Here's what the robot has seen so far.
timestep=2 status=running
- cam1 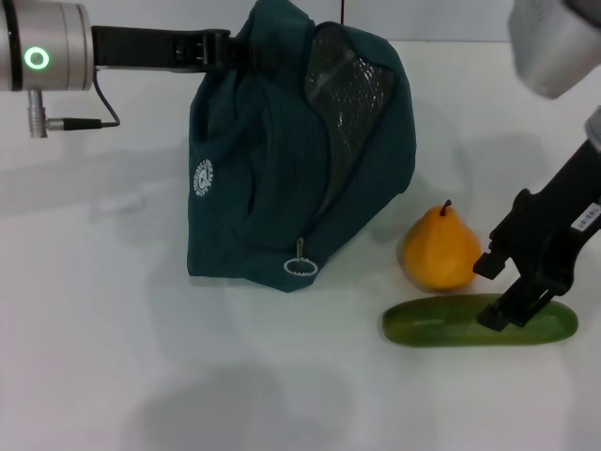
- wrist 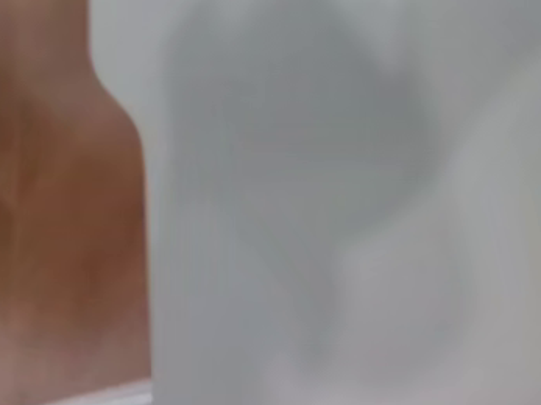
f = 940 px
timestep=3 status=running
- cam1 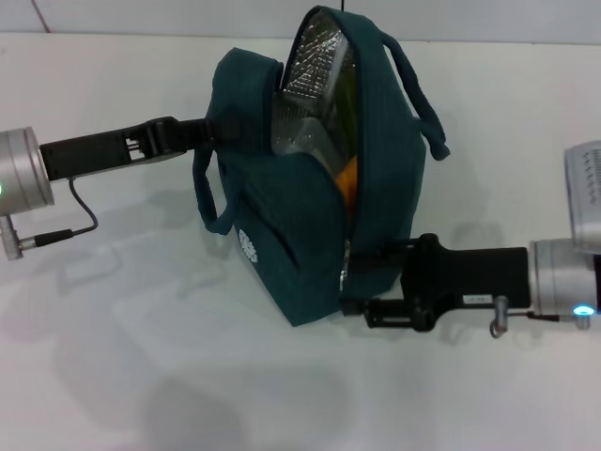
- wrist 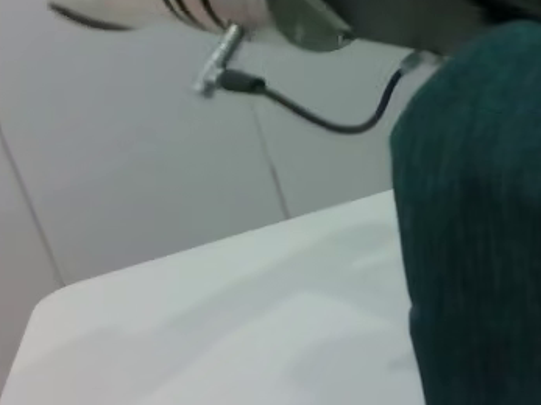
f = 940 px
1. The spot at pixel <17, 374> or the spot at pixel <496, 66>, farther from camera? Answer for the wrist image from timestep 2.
The spot at pixel <17, 374>.
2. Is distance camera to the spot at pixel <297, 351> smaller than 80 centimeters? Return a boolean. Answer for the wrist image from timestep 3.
True
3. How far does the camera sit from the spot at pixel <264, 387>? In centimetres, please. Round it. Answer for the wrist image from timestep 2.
The camera is 35 centimeters from the spot at pixel <264, 387>.
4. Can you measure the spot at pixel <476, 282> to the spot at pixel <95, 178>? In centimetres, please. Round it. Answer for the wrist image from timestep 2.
My estimate is 116 centimeters.
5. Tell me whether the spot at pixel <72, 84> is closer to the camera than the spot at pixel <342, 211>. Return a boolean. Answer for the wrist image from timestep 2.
False
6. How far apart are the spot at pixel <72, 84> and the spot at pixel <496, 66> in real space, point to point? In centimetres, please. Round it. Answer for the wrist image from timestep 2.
About 124 centimeters.
